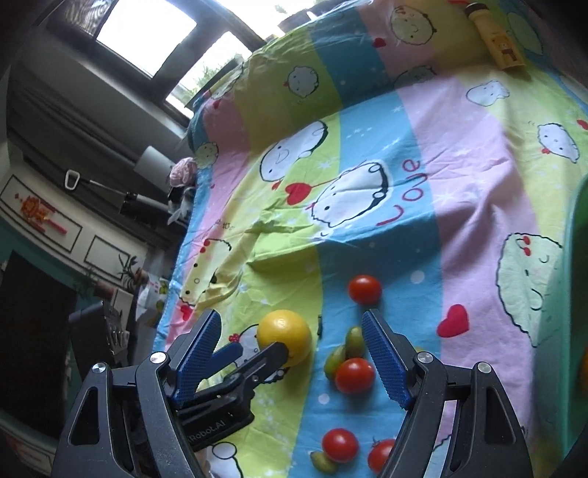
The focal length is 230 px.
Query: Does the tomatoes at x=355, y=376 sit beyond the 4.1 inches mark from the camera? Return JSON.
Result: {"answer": true}
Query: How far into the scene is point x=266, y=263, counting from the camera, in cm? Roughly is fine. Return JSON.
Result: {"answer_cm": 26}
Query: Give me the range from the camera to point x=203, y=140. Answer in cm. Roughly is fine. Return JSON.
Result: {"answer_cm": 55}
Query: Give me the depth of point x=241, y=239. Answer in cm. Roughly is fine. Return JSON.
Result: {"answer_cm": 33}
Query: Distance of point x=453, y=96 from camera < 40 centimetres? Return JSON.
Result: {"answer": true}
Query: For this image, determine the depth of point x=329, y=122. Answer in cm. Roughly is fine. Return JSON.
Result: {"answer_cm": 37}
